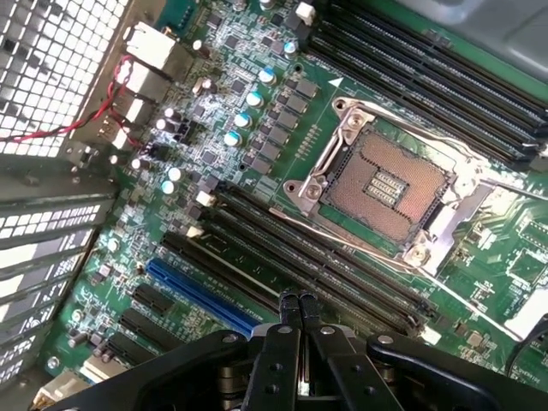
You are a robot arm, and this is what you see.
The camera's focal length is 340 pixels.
Input: The surface at (348, 128) closer than 100 millimetres to the lens? Format: JSON
Output: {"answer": false}
Input: what is distance of the surface at (16, 215) to the camera
Measure in millimeters. Format: JSON
Output: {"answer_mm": 149}
Input: Would you say the surface at (187, 98) sits under 300 millimetres away from the camera? Format: JSON
Output: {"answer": true}
Input: How far off is the surface at (371, 50) from whoever took this picture, in millimeters? Format: JSON
Output: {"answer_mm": 187}
Input: From the camera, how far is the surface at (410, 229), in millimeters? Format: JSON
Output: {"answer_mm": 193}
Input: Estimate depth: the surface at (485, 154). Measure in millimeters. Format: JSON
Output: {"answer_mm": 185}
Input: Work out how far the surface at (410, 229) is from the surface at (348, 128). Measure in millimeters. Format: JSON
Output: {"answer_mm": 68}
